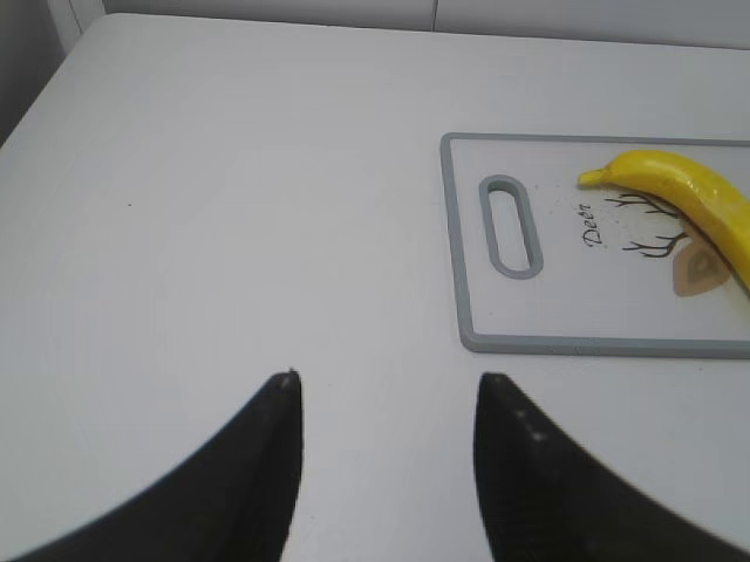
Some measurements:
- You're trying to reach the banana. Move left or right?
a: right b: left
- a
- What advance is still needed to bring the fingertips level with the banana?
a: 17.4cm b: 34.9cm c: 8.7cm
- b
